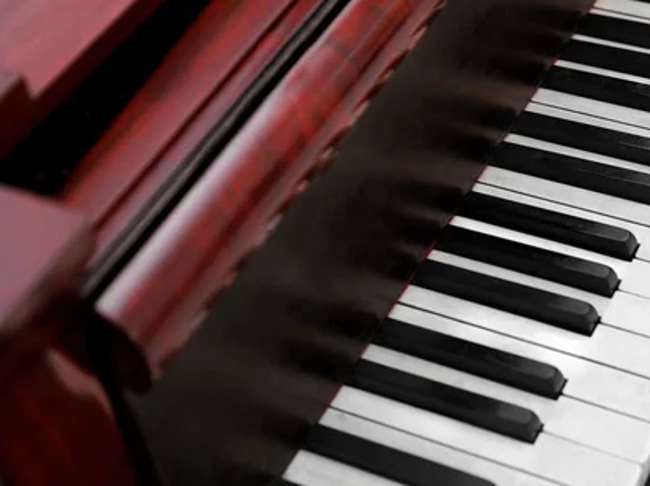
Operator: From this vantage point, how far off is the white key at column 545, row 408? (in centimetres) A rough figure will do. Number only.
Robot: 92
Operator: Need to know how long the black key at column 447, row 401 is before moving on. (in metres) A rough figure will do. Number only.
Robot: 0.09
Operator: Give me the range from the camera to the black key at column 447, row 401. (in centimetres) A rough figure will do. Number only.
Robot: 92
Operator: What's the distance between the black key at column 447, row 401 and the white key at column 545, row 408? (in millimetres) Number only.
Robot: 45
